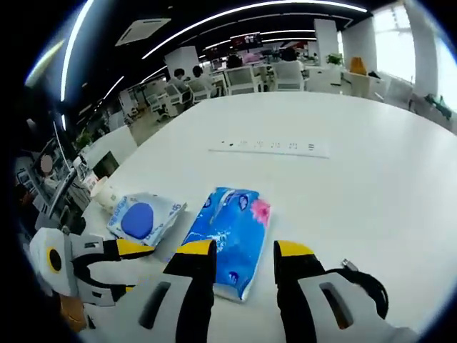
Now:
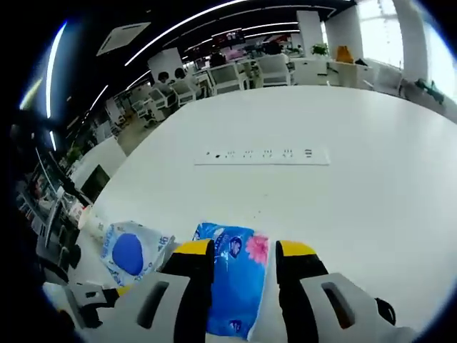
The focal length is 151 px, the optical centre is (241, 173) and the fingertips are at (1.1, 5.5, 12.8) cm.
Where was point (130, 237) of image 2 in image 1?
[142, 206]
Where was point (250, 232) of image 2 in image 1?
[255, 195]
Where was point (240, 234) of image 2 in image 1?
[247, 194]
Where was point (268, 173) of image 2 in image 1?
[274, 160]
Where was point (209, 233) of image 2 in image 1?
[220, 195]
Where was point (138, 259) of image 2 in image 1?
[148, 225]
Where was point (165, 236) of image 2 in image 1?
[178, 203]
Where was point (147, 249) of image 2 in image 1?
[159, 214]
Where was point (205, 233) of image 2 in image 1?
[216, 197]
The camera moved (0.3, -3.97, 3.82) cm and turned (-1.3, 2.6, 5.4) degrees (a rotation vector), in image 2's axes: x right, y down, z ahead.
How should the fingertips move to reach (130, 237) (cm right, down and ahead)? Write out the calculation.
In image 1: (142, 206)
Lens distortion: too large to triangulate
Depth by eye ~ 20.4 cm
Right of the camera ~ -20.5 cm
Down from the camera ~ 11.8 cm
Offset = (right, down, depth) - fingertips = (-20.5, 11.8, 20.4) - (1.1, 5.5, 12.8) = (-21.6, 6.3, 7.6) cm
Would closing now pinch that exact spot? no
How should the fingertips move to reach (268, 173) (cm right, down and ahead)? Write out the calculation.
In image 1: (274, 160)
Lens distortion: small
Without the rotation = (274, 160) rotated by (1.3, -2.6, -5.4) degrees = (265, 154)
Shift in y = 154 - 173 = -19 px
Pixels from centre = 154 - 173 = -19 px
Depth = (focal length * move down - pixels from centre * move ahead) / shift = (151 * (-3.97) - (-19) * 3.82) / (-19) = (-599.47 - (-72.58)) / (-19) = -526.89 / (-19) = 27.7 cm
Right of the camera = (x - centre x) * depth / focal length = (268 - 241) * 27.7 / 151 = 5.0 cm
Down from the camera = (y - centre y) * depth / focal length = (173 - 173) * 27.7 / 151 = 0.0 cm
Offset = (right, down, depth) - fingertips = (5.0, 0.0, 27.7) - (1.1, 5.5, 12.8) = (3.9, -5.5, 14.9) cm
Would closing now pinch that exact spot? no
